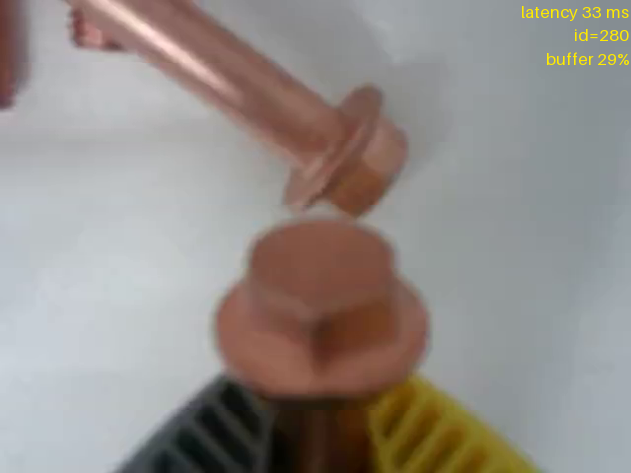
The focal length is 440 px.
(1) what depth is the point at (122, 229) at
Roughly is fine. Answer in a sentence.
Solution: The camera sees the point at (122, 229) at a depth of 16 cm.
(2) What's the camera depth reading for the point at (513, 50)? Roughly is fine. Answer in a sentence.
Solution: From the lens, the point at (513, 50) is about 17 cm away.
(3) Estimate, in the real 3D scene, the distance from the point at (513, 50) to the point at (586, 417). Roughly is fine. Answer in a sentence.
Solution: The point at (513, 50) and the point at (586, 417) are 14 cm apart.
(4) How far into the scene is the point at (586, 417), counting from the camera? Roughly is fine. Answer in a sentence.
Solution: In camera coordinates, the point at (586, 417) has a depth of 17 cm.
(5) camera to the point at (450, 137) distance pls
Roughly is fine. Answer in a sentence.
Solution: From the viewpoint of this photo, the point at (450, 137) is 17 cm away.
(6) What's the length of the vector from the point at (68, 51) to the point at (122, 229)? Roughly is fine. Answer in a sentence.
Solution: A string stretched from the point at (68, 51) to the point at (122, 229) would measure 7 cm.
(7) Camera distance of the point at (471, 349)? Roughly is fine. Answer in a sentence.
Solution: In this image, the depth of the point at (471, 349) is roughly 17 cm.
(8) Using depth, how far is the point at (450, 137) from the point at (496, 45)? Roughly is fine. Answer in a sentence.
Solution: The Euclidean distance from the point at (450, 137) to the point at (496, 45) measures 4 cm.
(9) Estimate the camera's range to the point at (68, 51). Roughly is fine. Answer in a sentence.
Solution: The picture puts the point at (68, 51) at a depth of 16 cm.
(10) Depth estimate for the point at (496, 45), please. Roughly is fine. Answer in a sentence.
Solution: The range from the camera to the point at (496, 45) is 17 cm.
